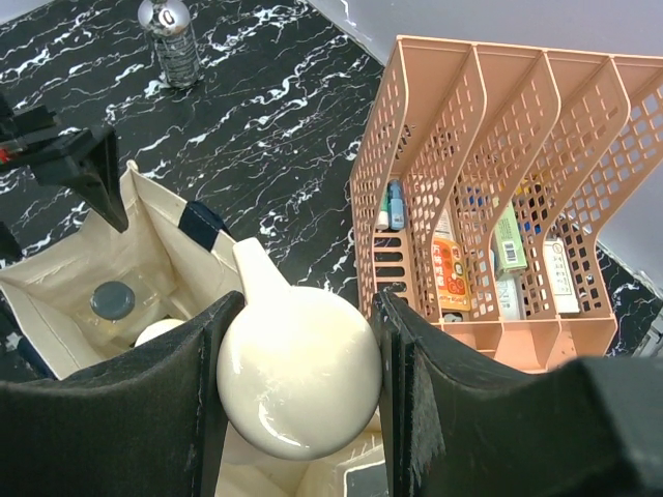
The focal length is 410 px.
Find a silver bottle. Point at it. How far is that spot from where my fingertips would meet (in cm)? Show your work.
Where the fingertips would meet: pixel (310, 298), depth ≈ 14.9 cm
Silver bottle: pixel (164, 20), depth ≈ 56.5 cm
Ahead = object depth - fingertip depth = 56.5 - 14.9 = 41.6 cm
Right of the fingertips ≈ -22.8 cm
Down from the fingertips ≈ -34.2 cm
Straight-line distance = sqrt(ahead^2 + right^2 + down^2) = sqrt(41.6^2 + (-22.8)^2 + (-34.2)^2) = 58.5 cm
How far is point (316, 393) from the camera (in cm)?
11.0
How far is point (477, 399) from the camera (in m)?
0.058
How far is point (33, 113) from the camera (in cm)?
24.9
